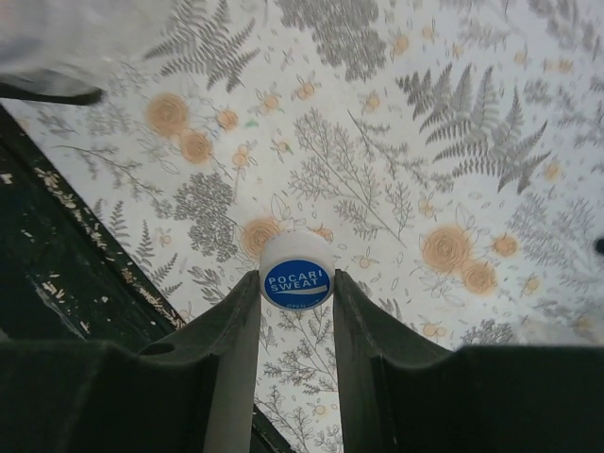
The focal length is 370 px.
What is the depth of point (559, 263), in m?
0.346
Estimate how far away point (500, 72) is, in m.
0.338
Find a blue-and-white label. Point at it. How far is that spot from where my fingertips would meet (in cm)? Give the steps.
Where the fingertips would meet: at (298, 278), depth ≈ 14.9 cm
Blue-and-white label: at (296, 283), depth ≈ 13.2 cm
Forward = object depth − fingertip depth = 13.2 − 14.9 = -1.7 cm
Right of the fingertips ≈ -0.1 cm
Down from the fingertips ≈ 0.0 cm
Distance = √(forward² + right² + down²) = √((-1.7)² + (-0.1)² + 0.0²) = 1.7 cm
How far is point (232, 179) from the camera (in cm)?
34.7
